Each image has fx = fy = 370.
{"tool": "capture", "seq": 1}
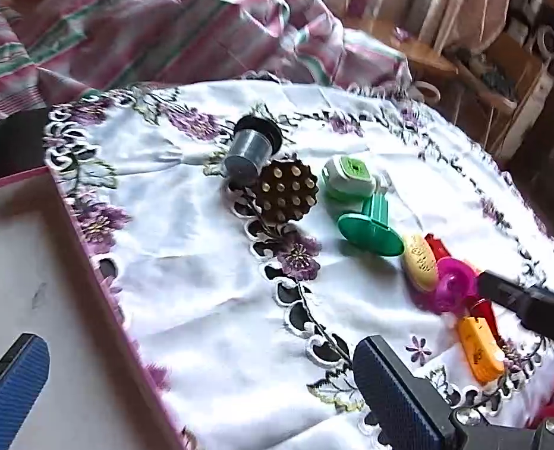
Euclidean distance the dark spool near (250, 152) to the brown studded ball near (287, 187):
5.4 cm
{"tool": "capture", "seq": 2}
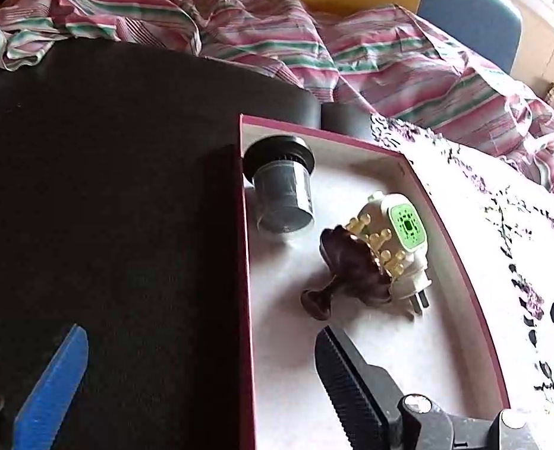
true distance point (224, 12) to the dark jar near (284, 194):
58.5 cm
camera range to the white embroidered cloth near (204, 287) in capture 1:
28.5 cm
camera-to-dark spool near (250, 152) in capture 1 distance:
36.6 cm
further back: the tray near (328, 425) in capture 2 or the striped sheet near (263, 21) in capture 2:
The striped sheet
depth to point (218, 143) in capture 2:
35.8 cm
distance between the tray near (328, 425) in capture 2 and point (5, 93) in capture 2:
46.5 cm
